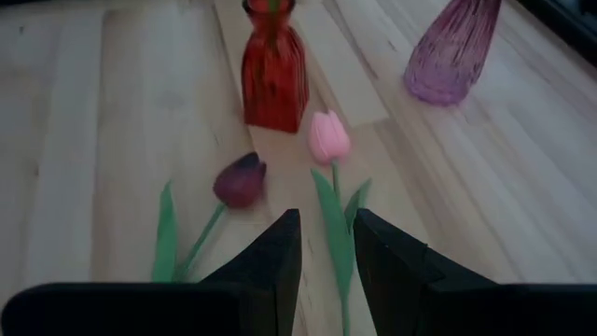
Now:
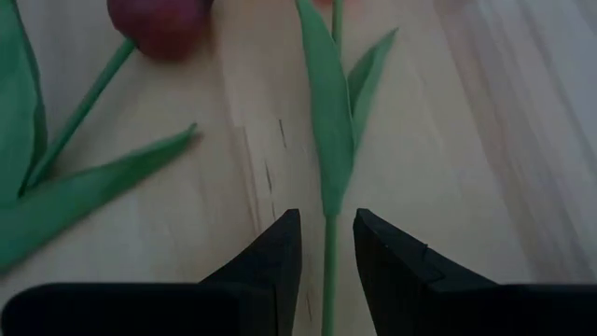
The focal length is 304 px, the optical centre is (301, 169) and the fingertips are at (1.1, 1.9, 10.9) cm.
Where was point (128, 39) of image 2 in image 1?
[222, 202]
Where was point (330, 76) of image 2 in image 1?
[334, 210]
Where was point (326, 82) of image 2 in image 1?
[332, 213]
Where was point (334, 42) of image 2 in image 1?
[335, 193]
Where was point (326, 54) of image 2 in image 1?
[331, 200]
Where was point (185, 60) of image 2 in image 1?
[250, 206]
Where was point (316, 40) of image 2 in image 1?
[325, 192]
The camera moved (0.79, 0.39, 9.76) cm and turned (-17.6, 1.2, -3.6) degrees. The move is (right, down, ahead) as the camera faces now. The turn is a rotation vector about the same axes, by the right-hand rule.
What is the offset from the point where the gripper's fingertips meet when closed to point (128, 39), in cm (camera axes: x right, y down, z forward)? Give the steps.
Match in image 1: (222, 202)
Lens distortion: small
With the camera's turn undone = (222, 202) rotated by (17.6, -1.2, 3.6) degrees = (215, 102)
Shift in x = 215 - 128 = 87 px
Pixels from centre = 215 - 301 = -86 px
Depth = (focal length * move right - pixels from centre * move ahead) / shift = (304 * 0.79 - (-86) * 9.76) / 87 = (240.16 - (-839.36)) / 87 = 1079.52 / 87 = 12.4 cm
Right of the camera = (x - centre x) * depth / focal length = (128 - 301) * 12.4 / 304 = -7.1 cm
Down from the camera = (y - centre y) * depth / focal length = (39 - 169) * 12.4 / 304 = -5.3 cm
From the fingertips = (right, down, depth) - fingertips = (-7.1, -5.3, 12.4) - (1.1, 1.9, 10.9) = (-8.2, -7.2, 1.5) cm
Is that point where the fingertips would close? no
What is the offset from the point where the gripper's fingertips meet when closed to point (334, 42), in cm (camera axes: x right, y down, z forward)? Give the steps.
Match in image 1: (335, 193)
Lens distortion: small
With the camera's turn undone = (335, 193) rotated by (17.6, -1.2, 3.6) degrees = (331, 100)
Shift in y = 100 - 42 = 58 px
Pixels from centre = 100 - 169 = -69 px
Depth = (focal length * move down - pixels from centre * move ahead) / shift = (304 * 0.39 - (-69) * 9.76) / 58 = (118.56 - (-673.44)) / 58 = 792 / 58 = 13.7 cm
Right of the camera = (x - centre x) * depth / focal length = (334 - 301) * 13.7 / 304 = 1.5 cm
Down from the camera = (y - centre y) * depth / focal length = (42 - 169) * 13.7 / 304 = -5.7 cm
From the fingertips = (right, down, depth) - fingertips = (1.5, -5.7, 13.7) - (1.1, 1.9, 10.9) = (0.4, -7.6, 2.8) cm
Is that point where the fingertips would close? no
